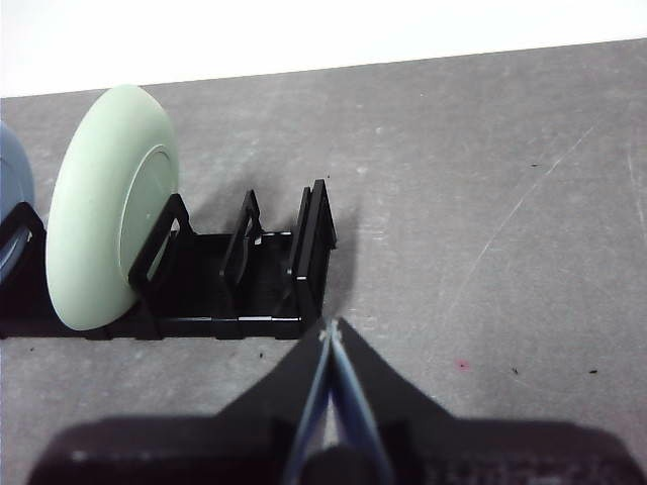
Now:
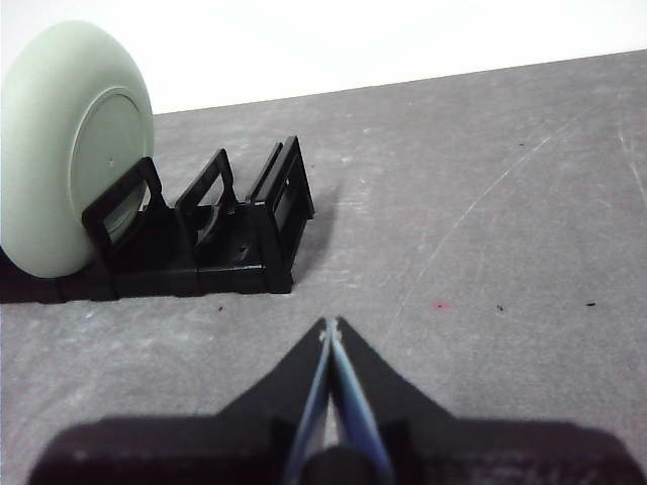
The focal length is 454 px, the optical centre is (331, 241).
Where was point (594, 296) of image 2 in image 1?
[597, 362]
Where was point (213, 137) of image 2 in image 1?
[221, 126]
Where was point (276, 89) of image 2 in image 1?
[280, 62]
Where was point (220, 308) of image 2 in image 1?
[261, 355]
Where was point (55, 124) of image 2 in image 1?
[105, 214]
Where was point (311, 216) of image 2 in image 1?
[334, 246]
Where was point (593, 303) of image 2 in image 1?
[595, 370]
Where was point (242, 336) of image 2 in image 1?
hidden
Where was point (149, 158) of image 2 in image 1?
[177, 194]
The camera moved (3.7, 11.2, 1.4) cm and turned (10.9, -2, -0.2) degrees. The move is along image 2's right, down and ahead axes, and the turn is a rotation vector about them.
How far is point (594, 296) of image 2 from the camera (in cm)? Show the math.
Same point in image 1: (597, 362)
Lens distortion: small
Corrected for the turn = (597, 362) rotated by (-10.9, 2, 0.2) degrees = (639, 466)
Shift in y = 466 - 296 = 170 px
Pixels from centre = 466 - 241 = 225 px
Depth = (focal length * move down - pixels from centre * move ahead) / shift = (454 * 11.2 - 225 * 1.4) / 170 = (5084.8 - 315) / 170 = 4769.8 / 170 = 28.1 cm
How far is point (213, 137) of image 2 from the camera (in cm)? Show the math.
Same point in image 1: (221, 126)
Lens distortion: small
Corrected for the turn = (221, 126) rotated by (-10.9, 2, 0.2) degrees = (241, 215)
Shift in y = 215 - 137 = 78 px
Pixels from centre = 215 - 241 = -26 px
Depth = (focal length * move down - pixels from centre * move ahead) / shift = (454 * 11.2 - (-26) * 1.4) / 78 = (5084.8 - (-36.4)) / 78 = 5121.2 / 78 = 65.7 cm
